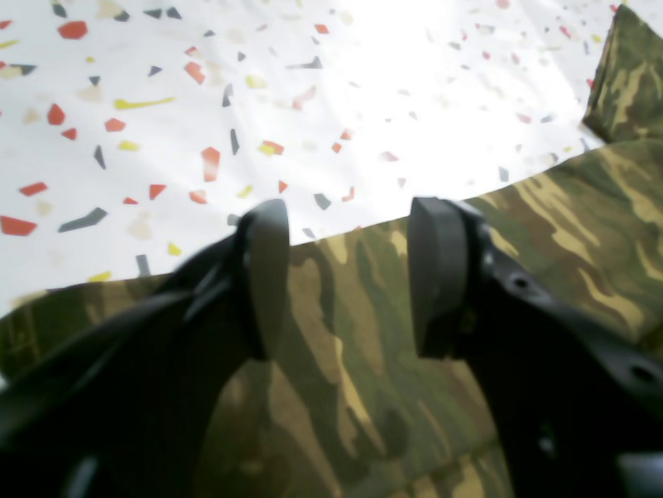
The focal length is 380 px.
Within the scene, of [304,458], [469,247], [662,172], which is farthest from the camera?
[662,172]

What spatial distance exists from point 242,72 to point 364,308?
154 mm

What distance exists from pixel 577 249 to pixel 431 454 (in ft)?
0.467

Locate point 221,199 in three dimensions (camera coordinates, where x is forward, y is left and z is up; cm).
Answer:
(19.6, 5.5, 2.5)

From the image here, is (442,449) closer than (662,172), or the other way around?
(442,449)

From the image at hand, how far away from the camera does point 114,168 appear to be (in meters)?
0.191

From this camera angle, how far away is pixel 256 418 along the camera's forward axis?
0.154 meters

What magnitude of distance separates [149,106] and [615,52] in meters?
0.372

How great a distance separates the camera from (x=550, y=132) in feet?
0.877

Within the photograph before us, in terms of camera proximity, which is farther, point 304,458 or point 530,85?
point 530,85

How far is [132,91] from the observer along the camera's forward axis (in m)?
0.207

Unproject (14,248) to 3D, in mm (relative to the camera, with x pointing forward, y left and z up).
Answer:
(171, 136, 0)

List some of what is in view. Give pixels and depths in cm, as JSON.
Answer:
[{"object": "camouflage cloth", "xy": [635, 207], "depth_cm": 22.8}]

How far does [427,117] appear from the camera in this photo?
0.807 feet

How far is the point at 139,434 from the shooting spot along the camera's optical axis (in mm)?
64

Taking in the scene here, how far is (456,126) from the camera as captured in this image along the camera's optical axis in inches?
9.79

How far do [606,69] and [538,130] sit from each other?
0.359 feet

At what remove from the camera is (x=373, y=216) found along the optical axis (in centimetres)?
21.0
